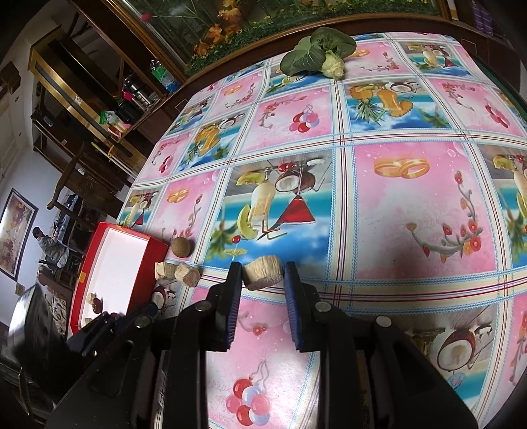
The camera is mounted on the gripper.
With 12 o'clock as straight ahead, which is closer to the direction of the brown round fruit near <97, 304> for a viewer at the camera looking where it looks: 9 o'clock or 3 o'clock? 9 o'clock
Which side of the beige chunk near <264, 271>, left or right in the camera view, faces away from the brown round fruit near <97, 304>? right
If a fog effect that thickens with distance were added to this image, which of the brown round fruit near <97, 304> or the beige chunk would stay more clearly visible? the beige chunk
